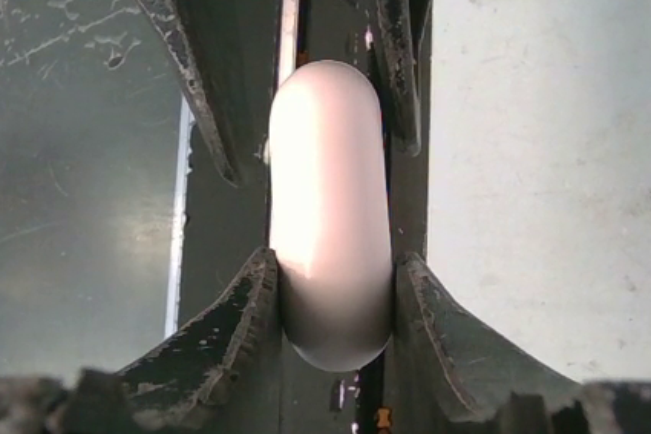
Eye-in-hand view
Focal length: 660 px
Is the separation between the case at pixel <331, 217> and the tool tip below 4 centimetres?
yep
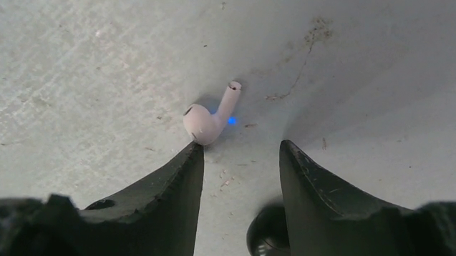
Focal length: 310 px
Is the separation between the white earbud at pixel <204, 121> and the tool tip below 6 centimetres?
yep
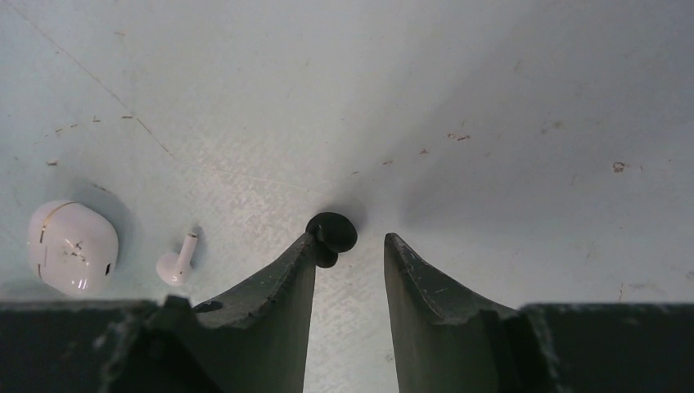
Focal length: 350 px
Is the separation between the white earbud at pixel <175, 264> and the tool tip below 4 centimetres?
nope
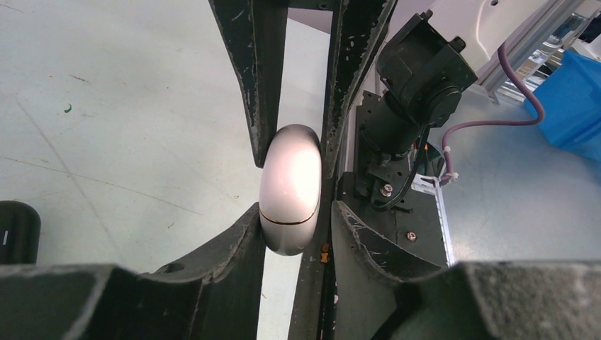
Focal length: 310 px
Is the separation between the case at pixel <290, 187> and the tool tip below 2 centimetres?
nope
